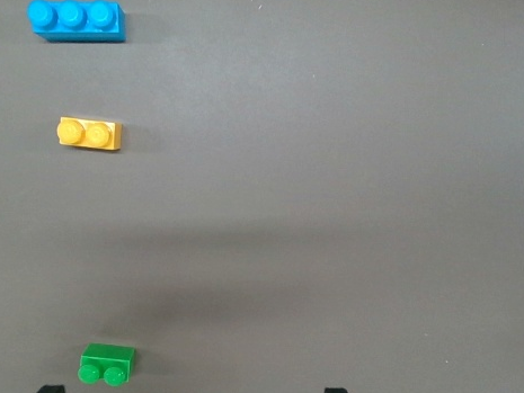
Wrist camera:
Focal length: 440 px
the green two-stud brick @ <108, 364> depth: 0.55 m
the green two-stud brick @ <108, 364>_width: 0.07 m
